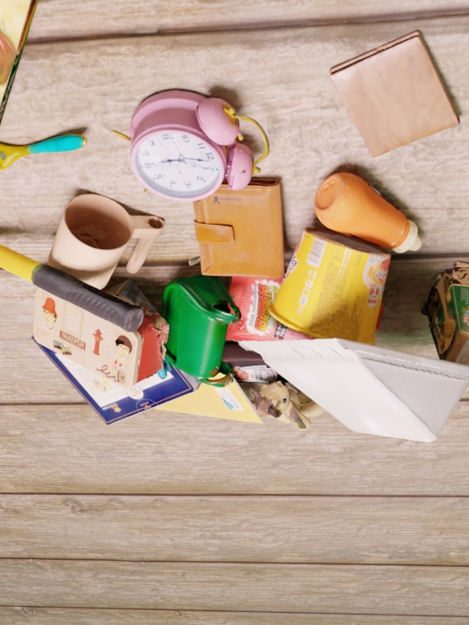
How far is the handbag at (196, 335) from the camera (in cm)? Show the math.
Endpoints: (203, 275), (203, 382)
Physical span ≈ 14.0 cm
Span in pixels = 382 − 275 = 107 px
Focal length ≈ 800 px
Distance from the camera = focal length × physical span ÷ span in pixels = 800 × 14.0 ÷ 107 = 104.7 cm
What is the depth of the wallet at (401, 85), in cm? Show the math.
Endpoints: (372, 49), (412, 142)
Physical span ≈ 10.5 cm
Span in pixels = √((412 − 372)² + (142 − 49)²) = 101 px
Distance from the camera = focal length × physical span ÷ span in pixels = 800 × 10.5 ÷ 101 = 83.2 cm
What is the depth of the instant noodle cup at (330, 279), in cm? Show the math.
Endpoints: (333, 231), (312, 338)
Physical span ≈ 13.0 cm
Span in pixels = √((333 − 312)² + (338 − 231)²) = 109 px
Distance from the camera = focal length × physical span ÷ span in pixels = 800 × 13.0 ÷ 109 = 95.4 cm
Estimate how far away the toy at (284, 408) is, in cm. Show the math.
Endpoints: (246, 389), (320, 414)
Physical span ≈ 11.7 cm
Span in pixels = √((320 − 246)² + (414 − 389)²) = 78 px
Distance from the camera = focal length × physical span ÷ span in pixels = 800 × 11.7 ÷ 78 = 120.0 cm
